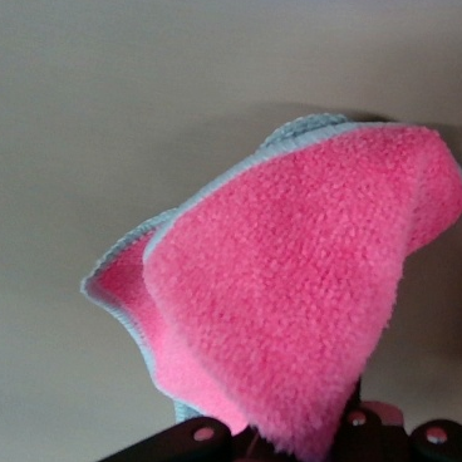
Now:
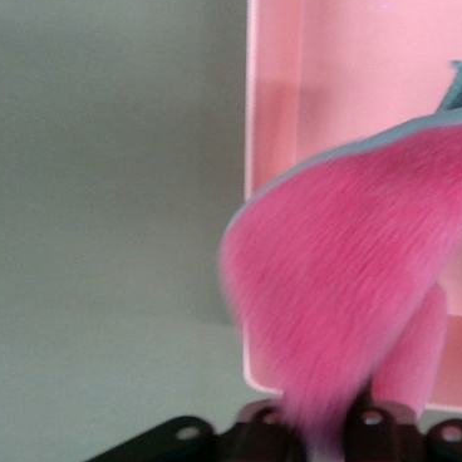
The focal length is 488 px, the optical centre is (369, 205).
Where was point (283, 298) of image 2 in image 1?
moved
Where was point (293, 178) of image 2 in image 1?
moved
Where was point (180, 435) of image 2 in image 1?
on the gripper
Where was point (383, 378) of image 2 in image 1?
moved
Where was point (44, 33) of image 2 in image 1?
[170, 161]
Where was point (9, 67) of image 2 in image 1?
[103, 212]
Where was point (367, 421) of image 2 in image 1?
on the gripper
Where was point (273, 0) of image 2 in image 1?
out of view
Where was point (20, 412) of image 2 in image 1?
out of view
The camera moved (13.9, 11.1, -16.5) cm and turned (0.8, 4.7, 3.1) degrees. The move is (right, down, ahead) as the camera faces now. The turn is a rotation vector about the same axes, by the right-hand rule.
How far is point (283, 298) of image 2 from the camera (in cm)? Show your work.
Match in image 1: it moved, so can't triangulate
Depth ≈ 13.2 cm
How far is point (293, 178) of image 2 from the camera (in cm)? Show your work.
Match in image 1: it moved, so can't triangulate
Depth ≈ 14.3 cm
